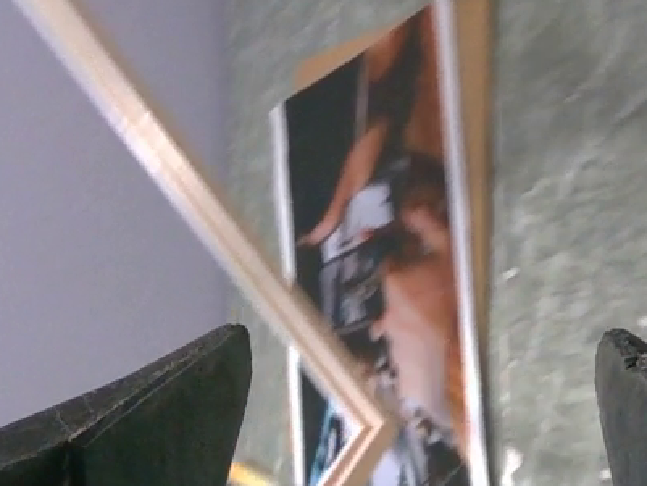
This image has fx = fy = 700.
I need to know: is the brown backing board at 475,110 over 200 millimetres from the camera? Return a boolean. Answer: true
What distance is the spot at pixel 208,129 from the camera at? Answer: around 94 centimetres
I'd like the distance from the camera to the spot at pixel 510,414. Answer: around 46 centimetres
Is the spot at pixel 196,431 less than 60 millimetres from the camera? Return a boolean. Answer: false
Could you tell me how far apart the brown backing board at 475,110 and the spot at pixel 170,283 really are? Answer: around 52 centimetres
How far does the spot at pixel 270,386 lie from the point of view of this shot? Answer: around 80 centimetres
